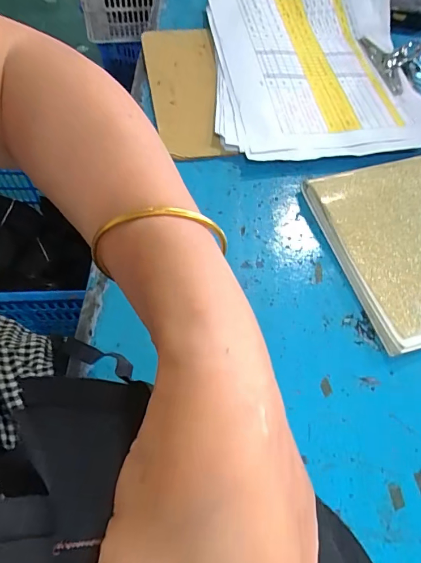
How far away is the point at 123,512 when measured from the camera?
0.395 ft

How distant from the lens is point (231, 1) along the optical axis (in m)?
0.527

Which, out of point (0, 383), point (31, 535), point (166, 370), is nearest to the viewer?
point (166, 370)

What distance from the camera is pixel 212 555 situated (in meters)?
0.111

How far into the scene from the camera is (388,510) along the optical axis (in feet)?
0.810

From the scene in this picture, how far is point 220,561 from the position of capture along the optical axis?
0.111m

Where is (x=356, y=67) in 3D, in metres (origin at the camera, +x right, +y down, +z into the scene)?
(0.176, -0.257, 0.452)

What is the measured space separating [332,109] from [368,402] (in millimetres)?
306

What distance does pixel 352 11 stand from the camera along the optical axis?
19.53 inches

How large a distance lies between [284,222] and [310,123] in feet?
0.408

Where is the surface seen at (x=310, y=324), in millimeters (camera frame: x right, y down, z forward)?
(80, 34, 308)

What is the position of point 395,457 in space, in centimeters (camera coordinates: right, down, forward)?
(12.7, 12.0, 26.3)

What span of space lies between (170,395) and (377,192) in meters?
0.308

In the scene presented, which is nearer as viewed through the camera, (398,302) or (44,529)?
(44,529)

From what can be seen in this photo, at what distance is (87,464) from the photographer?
19.8 cm

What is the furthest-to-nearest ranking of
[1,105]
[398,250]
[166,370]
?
[398,250] > [1,105] > [166,370]

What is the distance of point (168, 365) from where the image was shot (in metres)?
0.122

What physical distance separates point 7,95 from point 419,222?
1.062 feet

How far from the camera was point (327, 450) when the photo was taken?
26.3 centimetres

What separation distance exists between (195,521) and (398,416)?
217mm

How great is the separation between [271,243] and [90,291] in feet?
0.521

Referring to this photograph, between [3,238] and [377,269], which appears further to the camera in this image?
[3,238]

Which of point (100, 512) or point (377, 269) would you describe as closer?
point (100, 512)
